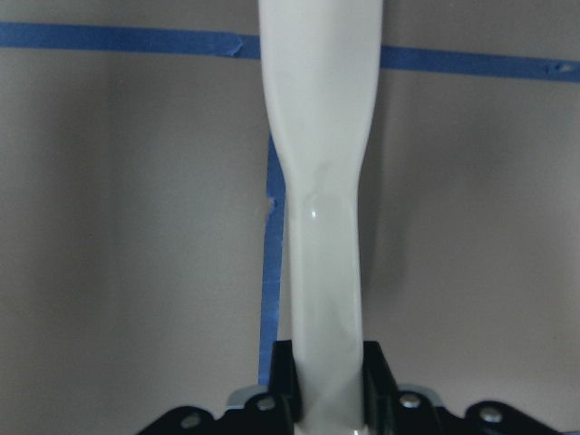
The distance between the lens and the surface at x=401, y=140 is 20.1 centimeters.
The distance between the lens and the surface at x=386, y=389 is 12.2 centimeters.
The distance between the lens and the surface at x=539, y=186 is 21.7 centimeters.
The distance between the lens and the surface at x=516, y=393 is 26.2 centimeters.
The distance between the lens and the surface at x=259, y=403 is 11.2 centimeters.
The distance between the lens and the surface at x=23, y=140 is 19.1 centimeters.
